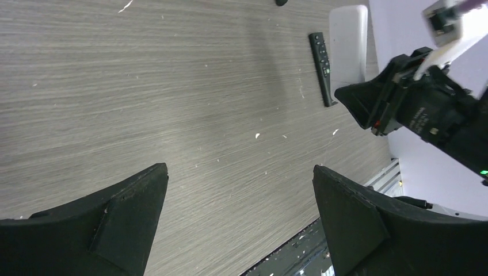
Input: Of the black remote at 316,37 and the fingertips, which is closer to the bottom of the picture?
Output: The fingertips are nearer the bottom of the picture than the black remote at 316,37.
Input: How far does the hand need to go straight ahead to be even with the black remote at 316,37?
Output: Approx. 38.6 cm.
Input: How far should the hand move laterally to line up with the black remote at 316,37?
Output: Probably 14.8 cm to the right.
